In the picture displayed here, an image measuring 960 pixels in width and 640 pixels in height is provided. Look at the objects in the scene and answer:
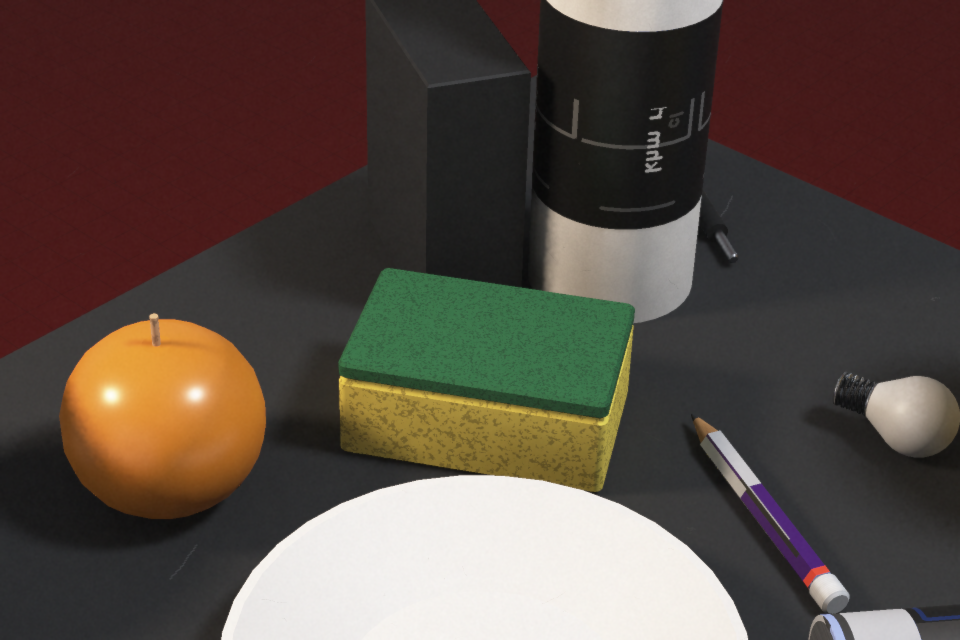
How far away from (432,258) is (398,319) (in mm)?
52

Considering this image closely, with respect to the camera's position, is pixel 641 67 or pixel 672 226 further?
pixel 672 226

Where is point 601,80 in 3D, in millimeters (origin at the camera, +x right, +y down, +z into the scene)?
(39, -77, 613)

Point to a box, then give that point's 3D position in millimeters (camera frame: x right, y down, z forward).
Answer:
(446, 139), at (-11, -60, 625)

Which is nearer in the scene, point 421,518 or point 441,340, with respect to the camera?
point 421,518

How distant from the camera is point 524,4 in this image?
2.473 meters

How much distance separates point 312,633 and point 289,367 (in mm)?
136

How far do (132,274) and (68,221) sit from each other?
0.128 meters

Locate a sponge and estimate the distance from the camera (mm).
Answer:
[486,378], 582 mm

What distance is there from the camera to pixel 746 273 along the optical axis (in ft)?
2.284

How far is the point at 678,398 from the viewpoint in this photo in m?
0.635

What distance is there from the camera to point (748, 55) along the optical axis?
2.374m

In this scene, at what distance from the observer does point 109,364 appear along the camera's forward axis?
554 millimetres

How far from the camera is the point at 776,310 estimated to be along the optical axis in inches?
26.69

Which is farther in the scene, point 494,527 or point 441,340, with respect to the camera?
point 441,340

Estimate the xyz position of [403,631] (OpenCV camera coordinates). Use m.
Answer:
(-0.022, 0.089, 0.539)

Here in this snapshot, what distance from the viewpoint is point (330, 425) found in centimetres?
61.9

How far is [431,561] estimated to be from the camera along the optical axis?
555 millimetres

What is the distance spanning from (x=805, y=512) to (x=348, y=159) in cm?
159.7
